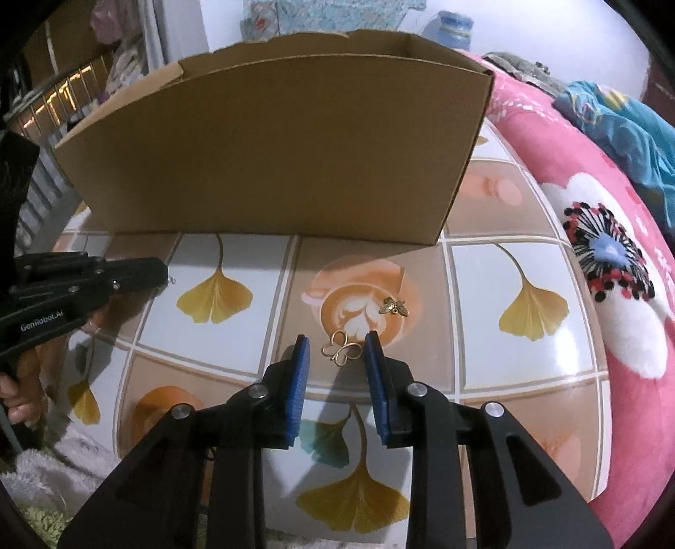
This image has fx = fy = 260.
The camera is separated from the gold open butterfly charm at (343, 351) by 12.8cm.
The distance of the gold bee charm at (393, 306) from point (406, 232) is about 4.7cm.
For point (504, 343) versus point (401, 373), closer to the camera is point (401, 373).
The depth at the gold bee charm at (393, 306) is 14.0cm.
As for point (320, 105) and point (427, 279), the farther away is point (427, 279).
Measured in 3D, the distance from point (504, 343) to the gold open butterfly charm at (343, 351) is 8.9cm.
